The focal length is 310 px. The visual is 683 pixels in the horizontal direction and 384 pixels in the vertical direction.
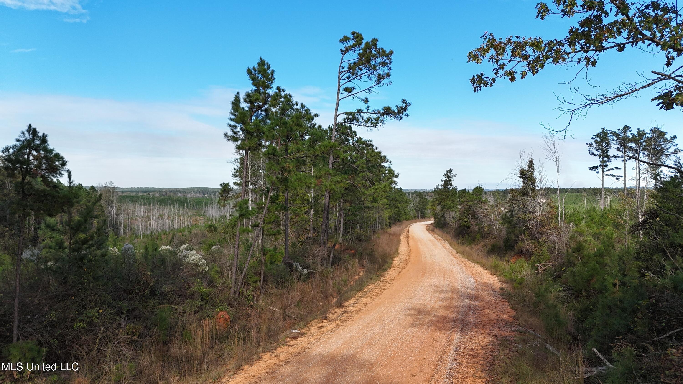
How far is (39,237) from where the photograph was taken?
11820 mm

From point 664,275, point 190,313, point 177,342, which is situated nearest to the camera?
point 664,275

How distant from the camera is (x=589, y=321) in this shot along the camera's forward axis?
598 centimetres

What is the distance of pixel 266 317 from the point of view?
319 inches

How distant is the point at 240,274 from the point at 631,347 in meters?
9.42

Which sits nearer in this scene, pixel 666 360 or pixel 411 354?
pixel 666 360

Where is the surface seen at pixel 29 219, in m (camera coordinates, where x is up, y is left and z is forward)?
(-0.63, 7.12, 7.09)

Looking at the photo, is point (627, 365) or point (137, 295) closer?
point (627, 365)

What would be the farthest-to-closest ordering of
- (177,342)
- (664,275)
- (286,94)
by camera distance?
(286,94) → (177,342) → (664,275)

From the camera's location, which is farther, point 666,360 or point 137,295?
point 137,295

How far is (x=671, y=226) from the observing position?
6512 millimetres

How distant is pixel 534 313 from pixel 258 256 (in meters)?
8.59

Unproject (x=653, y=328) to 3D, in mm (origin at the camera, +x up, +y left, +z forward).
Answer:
(-1792, -4087, 4078)

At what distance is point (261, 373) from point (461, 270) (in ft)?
39.7

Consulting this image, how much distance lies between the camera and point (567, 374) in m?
4.60

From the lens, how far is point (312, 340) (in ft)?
22.7

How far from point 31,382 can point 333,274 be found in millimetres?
9171

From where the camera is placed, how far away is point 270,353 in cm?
633

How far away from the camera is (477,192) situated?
120ft

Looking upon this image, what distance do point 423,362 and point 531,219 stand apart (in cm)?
1546

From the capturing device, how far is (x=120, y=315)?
6.81m

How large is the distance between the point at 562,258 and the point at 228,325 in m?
12.1

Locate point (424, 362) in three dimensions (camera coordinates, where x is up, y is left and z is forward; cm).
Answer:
(-314, -153, 575)
